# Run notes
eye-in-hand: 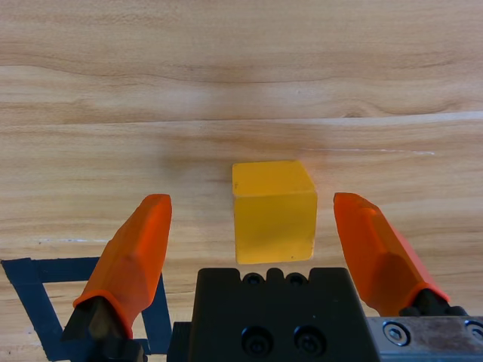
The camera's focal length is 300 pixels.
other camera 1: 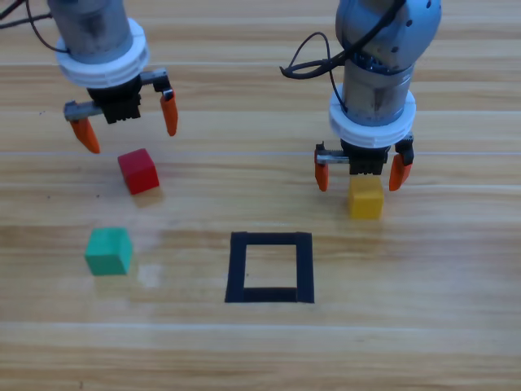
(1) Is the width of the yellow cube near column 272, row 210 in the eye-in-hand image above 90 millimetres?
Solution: nope
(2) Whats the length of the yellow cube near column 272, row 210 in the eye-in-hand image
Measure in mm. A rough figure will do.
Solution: 54
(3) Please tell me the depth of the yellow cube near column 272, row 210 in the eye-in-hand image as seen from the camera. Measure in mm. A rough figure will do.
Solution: 132
